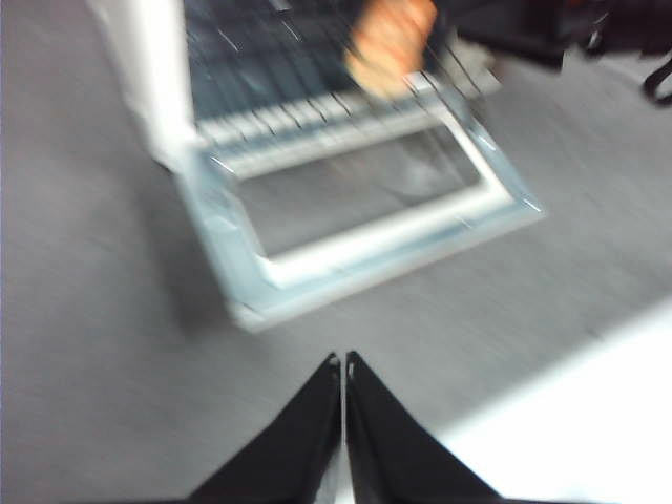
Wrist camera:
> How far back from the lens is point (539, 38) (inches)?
about 10.7 in
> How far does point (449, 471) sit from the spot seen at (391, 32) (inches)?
about 13.7 in
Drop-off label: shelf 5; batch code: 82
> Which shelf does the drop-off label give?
Shelf 5
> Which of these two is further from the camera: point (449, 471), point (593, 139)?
point (593, 139)
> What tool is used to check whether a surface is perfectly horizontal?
A spirit level
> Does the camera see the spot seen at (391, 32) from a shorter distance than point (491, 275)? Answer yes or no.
yes
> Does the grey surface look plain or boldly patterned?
Mostly plain
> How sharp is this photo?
Quite blurry
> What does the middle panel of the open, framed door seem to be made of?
It seems to be made of clear glass or a similar see-through material.
